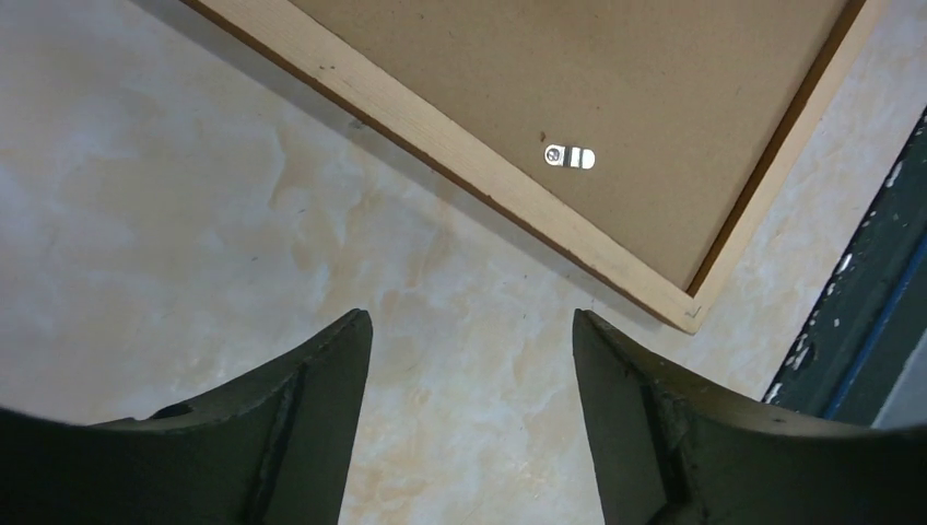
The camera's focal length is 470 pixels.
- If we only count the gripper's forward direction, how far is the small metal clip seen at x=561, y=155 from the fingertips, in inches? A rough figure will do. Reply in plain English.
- Moving straight along its axis, the tool tip reaches the level of the small metal clip seen at x=561, y=155 after 3 in.
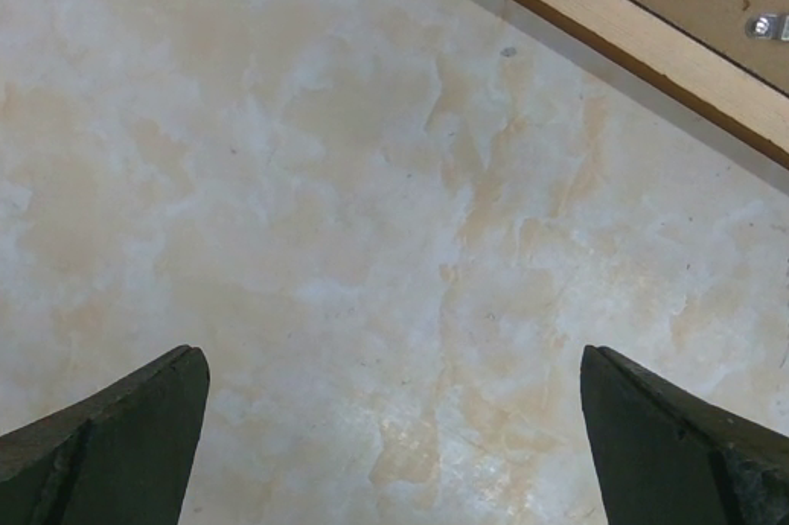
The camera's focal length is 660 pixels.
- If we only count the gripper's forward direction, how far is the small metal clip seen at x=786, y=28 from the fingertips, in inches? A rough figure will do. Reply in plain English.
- Moving straight along its axis, the tool tip reaches the level of the small metal clip seen at x=786, y=28 after 5 in.
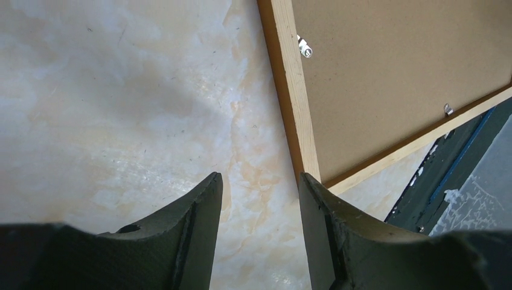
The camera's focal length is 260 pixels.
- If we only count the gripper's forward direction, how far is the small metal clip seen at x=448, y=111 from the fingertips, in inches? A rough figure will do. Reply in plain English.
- Moving straight along its axis, the tool tip reaches the level of the small metal clip seen at x=448, y=111 after 6 in.
